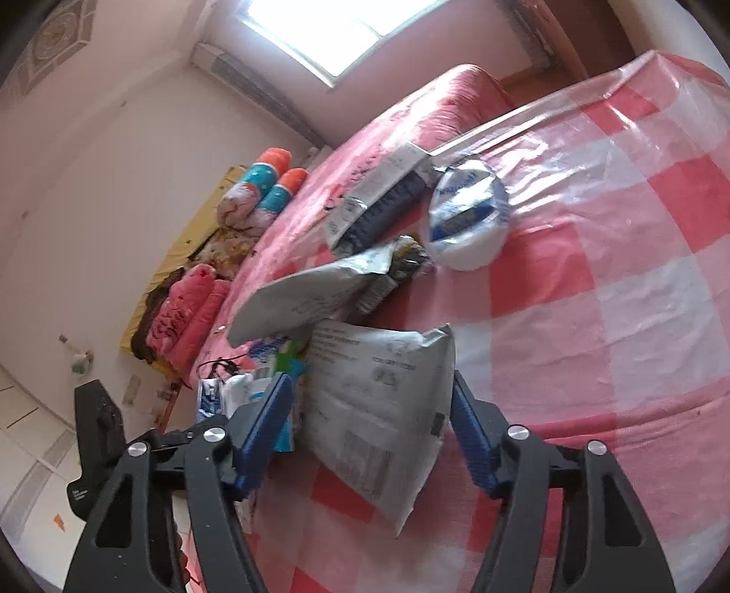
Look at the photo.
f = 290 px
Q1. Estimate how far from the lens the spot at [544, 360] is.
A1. 10.2cm

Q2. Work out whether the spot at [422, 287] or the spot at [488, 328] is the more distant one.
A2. the spot at [422, 287]

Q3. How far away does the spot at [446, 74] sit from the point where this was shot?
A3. 103.4cm

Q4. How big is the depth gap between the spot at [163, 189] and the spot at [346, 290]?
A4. 175.6cm

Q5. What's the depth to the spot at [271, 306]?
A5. 19.7cm

